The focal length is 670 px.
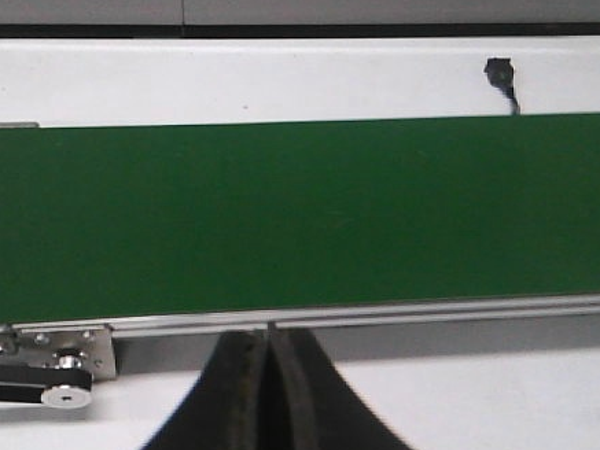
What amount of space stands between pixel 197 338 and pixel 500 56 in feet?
1.322

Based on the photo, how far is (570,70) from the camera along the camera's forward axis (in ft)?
2.114

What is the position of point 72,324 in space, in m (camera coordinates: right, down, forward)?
(-0.123, 0.054, 0.359)

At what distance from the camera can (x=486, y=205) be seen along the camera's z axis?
44.0 cm

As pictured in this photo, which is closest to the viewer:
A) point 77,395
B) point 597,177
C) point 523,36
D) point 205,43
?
point 77,395

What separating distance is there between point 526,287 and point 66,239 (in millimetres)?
271

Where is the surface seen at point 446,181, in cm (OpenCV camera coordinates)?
(9.6, -2.8, 44.9)

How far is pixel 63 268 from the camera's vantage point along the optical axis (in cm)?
37.9

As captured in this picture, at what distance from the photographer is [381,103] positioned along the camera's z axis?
0.592 meters

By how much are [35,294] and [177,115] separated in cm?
23.5

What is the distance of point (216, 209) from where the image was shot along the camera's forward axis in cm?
41.6

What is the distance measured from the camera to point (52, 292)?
0.368 m

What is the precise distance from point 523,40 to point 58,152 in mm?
460

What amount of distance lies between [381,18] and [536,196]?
10.58 inches

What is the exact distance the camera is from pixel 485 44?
0.656m

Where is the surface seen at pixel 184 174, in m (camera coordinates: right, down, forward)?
(-0.074, -0.032, 0.430)

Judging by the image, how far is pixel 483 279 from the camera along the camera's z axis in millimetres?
404

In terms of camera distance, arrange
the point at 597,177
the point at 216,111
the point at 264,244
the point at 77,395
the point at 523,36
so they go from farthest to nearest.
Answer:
the point at 523,36 → the point at 216,111 → the point at 597,177 → the point at 264,244 → the point at 77,395

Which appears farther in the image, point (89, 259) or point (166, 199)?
point (166, 199)

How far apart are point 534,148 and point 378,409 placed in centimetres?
20.7

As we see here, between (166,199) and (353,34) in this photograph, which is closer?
(166,199)

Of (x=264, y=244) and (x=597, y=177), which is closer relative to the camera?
(x=264, y=244)

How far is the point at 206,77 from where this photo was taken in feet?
1.935
